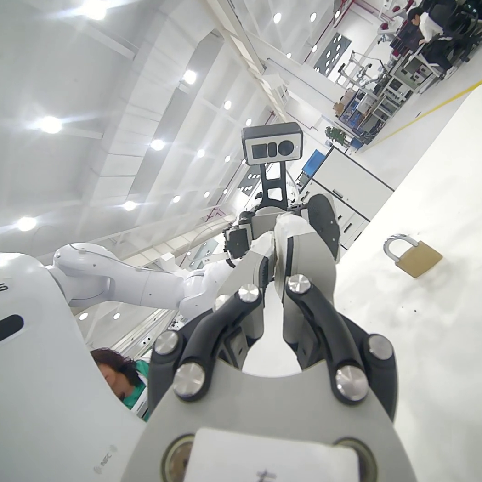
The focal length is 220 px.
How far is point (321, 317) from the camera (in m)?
0.076
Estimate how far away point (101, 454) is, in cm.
26.3
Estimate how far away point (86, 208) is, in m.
3.603
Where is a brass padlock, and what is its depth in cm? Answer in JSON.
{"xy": [413, 258], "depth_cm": 28.0}
